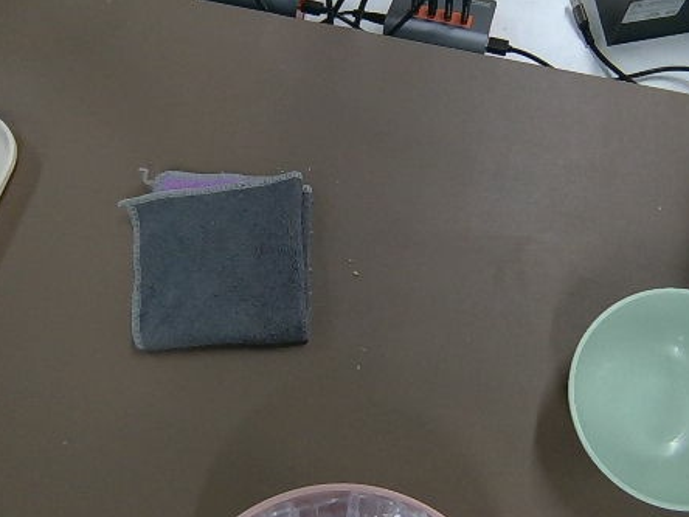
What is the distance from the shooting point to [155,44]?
0.58 metres

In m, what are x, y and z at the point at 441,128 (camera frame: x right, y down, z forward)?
(0.073, -0.098, 0.542)

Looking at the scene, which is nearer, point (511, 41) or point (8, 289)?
point (8, 289)

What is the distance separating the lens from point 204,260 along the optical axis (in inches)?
20.46

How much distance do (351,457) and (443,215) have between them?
18.4 centimetres

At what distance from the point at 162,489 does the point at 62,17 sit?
1.237 ft

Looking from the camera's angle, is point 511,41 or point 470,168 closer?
point 470,168

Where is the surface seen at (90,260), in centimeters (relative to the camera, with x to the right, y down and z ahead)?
(-18.5, 0.2, 53.7)

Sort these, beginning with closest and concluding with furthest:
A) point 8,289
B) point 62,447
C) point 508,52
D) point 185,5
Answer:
1. point 62,447
2. point 8,289
3. point 185,5
4. point 508,52

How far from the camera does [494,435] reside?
1.564 feet

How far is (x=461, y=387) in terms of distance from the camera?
0.49 meters

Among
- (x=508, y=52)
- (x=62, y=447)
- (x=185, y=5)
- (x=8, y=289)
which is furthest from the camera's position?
(x=508, y=52)

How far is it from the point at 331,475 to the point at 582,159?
29.2 centimetres

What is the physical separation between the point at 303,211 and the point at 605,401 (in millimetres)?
248

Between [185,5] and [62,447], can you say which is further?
[185,5]

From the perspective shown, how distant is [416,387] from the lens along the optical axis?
1.609 feet

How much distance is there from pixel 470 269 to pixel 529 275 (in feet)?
0.14

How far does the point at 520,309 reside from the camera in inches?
19.65

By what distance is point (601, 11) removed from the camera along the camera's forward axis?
0.66 metres

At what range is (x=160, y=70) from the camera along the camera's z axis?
57.5 cm

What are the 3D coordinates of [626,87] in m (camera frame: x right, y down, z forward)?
(0.213, -0.129, 0.538)

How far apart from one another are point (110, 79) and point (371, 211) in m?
0.23

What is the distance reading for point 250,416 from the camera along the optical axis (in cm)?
49.5
